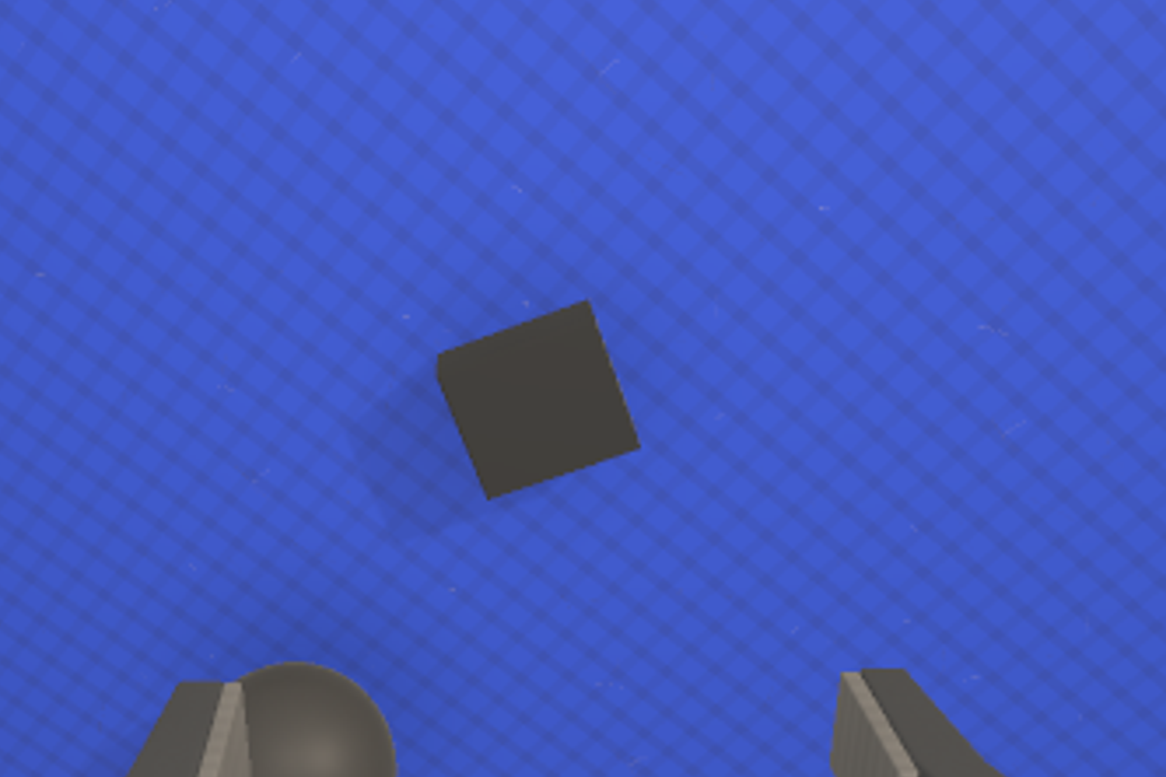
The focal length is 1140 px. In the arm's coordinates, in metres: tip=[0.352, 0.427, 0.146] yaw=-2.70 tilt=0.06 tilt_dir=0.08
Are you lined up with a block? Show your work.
Block: pixel (537, 400)
Where the gripper would land: (514, 270)
Error right in the picture ≈ 0.007 m
Error up in the picture ≈ -0.033 m
Picture right, in the arm's axes = (cos(yaw), sin(yaw)) = (cos(-2.70), sin(-2.70)) = (-0.904, -0.427)
Picture up, in the arm's axes = (-sin(yaw), cos(yaw)) = (0.427, -0.904)
Move = error right * picture right + error up * picture up = 0.007 * (-0.904, -0.427) + (-0.033) * (0.427, -0.904) = (-0.020, 0.027) m
New position = tip + move = (0.352, 0.427) + (-0.020, 0.027) = (0.332, 0.454) m
Distance to move = sqrt((-0.020)^2 + 0.027^2) = 0.034 m
Lined up (within 0.02 m)? 0.034 >= 0.02, so no
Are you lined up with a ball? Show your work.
Ball: pixel (309, 771)
Where the gripper would land: (514, 270)
Error right in the picture ≈ -0.059 m
Error up in the picture ≈ -0.135 m
Picture right, in the arm's axes = (cos(yaw), sin(yaw)) = (cos(-2.70), sin(-2.70)) = (-0.904, -0.427)
Picture up, in the arm's axes = (-sin(yaw), cos(yaw)) = (0.427, -0.904)
Move = error right * picture right + error up * picture up = -0.059 * (-0.904, -0.427) + (-0.135) * (0.427, -0.904) = (-0.004, 0.147) m
New position = tip + move = (0.352, 0.427) + (-0.004, 0.147) = (0.348, 0.574) m
Distance to move = sqrt((-0.004)^2 + 0.147^2) = 0.147 m
Lined up (within 0.02 m)? 0.147 >= 0.02, so no
